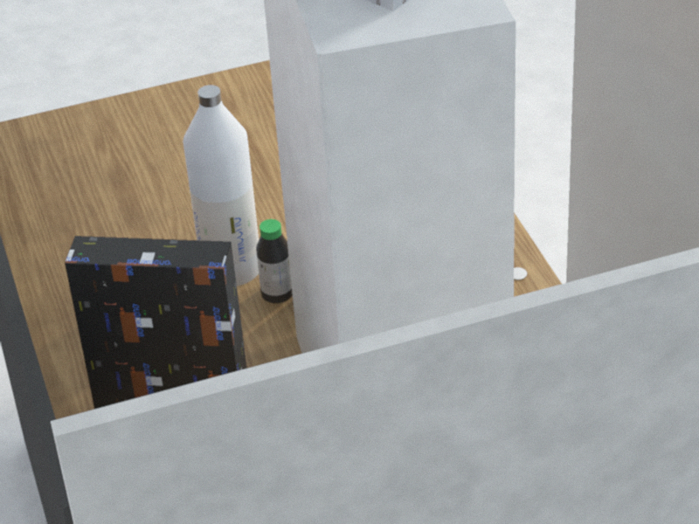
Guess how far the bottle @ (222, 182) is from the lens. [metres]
2.45
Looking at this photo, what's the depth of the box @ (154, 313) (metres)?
2.20
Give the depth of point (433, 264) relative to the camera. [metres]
1.98
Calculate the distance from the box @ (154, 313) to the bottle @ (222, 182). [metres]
0.31
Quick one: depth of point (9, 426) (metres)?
3.40
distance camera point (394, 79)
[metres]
1.81
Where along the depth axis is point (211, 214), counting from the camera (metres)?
2.48
